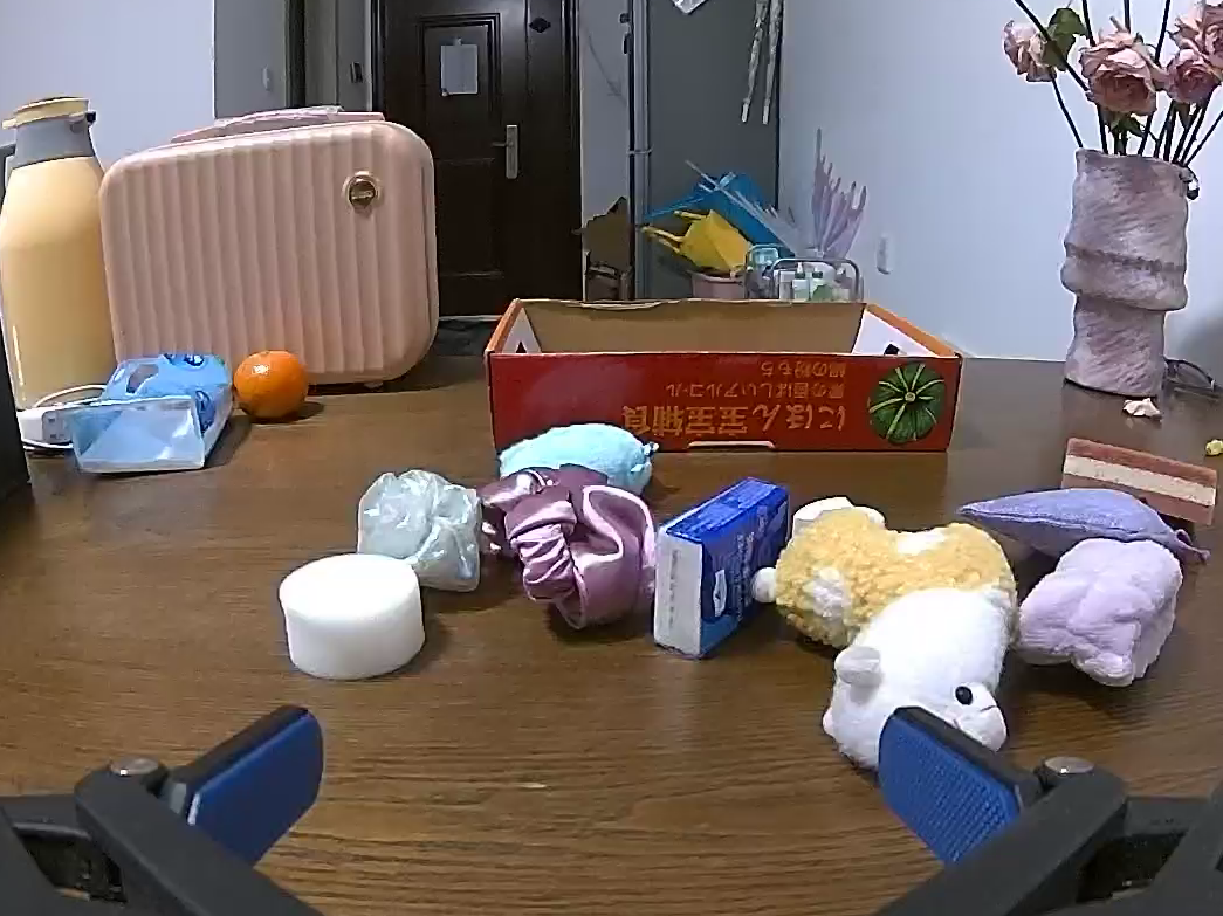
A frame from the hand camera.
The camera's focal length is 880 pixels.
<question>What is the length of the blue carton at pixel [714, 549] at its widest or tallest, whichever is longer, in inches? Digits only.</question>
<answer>3.4</answer>
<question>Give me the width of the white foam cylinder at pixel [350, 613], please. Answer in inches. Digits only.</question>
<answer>2.2</answer>
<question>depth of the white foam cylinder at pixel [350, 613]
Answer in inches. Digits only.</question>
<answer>13.3</answer>
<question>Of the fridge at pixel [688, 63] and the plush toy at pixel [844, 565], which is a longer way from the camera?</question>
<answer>fridge</answer>
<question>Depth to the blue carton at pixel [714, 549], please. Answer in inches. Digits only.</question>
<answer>13.5</answer>
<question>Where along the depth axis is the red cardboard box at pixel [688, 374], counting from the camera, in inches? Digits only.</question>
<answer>22.5</answer>
